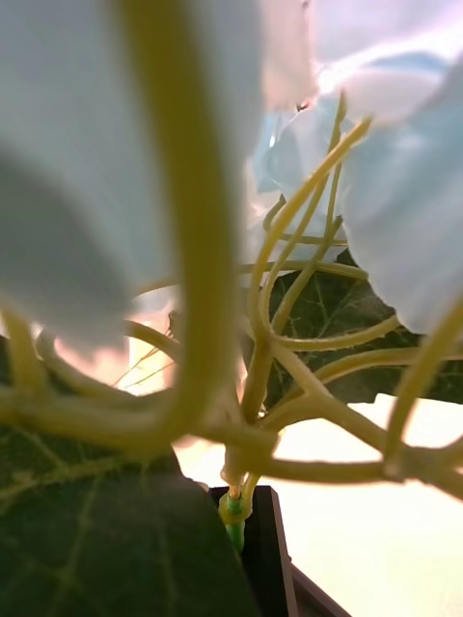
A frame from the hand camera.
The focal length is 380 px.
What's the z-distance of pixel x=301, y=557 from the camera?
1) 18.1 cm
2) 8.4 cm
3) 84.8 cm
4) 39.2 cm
4) 39.2 cm
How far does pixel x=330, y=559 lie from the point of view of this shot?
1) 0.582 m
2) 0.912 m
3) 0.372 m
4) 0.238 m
3) 0.372 m
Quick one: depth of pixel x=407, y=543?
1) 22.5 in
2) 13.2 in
2) 13.2 in
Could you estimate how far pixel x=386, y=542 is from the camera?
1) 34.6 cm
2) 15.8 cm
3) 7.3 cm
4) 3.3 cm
1) 34.6 cm
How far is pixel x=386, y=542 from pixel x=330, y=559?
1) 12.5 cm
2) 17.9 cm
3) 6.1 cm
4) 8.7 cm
3) 6.1 cm
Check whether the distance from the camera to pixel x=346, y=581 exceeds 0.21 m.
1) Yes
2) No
1) Yes
